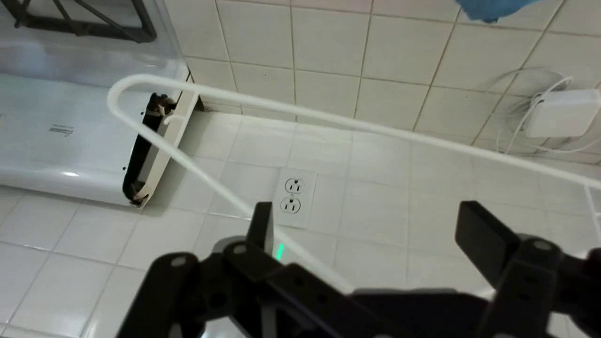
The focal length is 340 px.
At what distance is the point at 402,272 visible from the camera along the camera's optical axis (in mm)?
542

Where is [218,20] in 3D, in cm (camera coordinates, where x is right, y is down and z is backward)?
(-13.1, -23.3, -53.3)

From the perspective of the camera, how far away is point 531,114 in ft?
1.788

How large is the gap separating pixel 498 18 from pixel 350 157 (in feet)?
1.049

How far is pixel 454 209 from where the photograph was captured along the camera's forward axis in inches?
23.67

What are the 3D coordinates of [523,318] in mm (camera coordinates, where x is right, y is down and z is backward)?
(49, 32, -76)

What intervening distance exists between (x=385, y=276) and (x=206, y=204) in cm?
32.1

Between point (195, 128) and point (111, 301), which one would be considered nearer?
point (111, 301)

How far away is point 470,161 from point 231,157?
45.4 cm

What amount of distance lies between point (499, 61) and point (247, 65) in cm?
39.3

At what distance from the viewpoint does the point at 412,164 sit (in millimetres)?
650

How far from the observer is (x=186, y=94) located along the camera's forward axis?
636 millimetres

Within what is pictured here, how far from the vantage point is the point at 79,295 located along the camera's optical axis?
0.523m

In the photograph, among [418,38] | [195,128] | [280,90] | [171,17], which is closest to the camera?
[418,38]

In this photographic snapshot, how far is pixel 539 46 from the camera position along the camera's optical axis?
46.5cm

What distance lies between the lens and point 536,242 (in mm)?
116

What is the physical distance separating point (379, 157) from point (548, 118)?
27.1 centimetres

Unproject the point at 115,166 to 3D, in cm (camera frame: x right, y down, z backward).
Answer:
(-28.0, -0.6, -51.4)

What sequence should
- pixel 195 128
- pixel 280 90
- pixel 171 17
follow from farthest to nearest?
pixel 195 128 → pixel 280 90 → pixel 171 17

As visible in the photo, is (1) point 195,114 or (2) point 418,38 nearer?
(2) point 418,38

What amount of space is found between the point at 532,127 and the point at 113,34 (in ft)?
2.377

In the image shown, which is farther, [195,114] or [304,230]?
[195,114]

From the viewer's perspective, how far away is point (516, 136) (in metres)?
0.614
